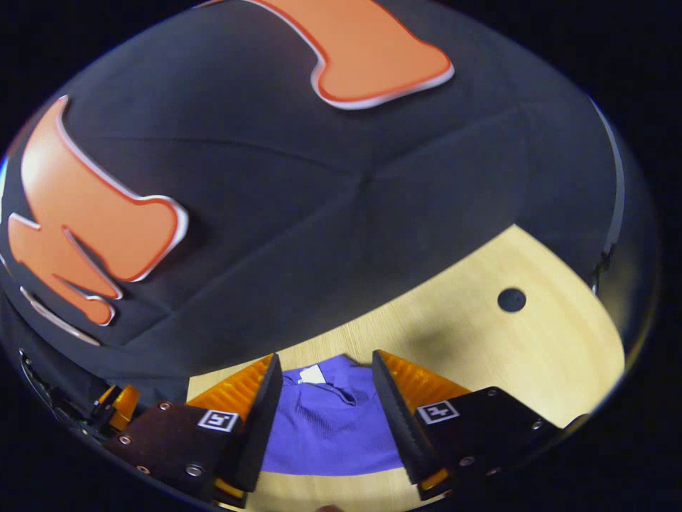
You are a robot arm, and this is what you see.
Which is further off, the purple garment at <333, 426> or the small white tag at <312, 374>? the small white tag
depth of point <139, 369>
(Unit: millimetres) about 388 millimetres
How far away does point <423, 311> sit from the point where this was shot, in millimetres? about 411 millimetres
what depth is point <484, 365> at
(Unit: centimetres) about 26.7 centimetres
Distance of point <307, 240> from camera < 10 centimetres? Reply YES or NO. NO
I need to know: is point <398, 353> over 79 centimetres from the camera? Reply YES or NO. NO
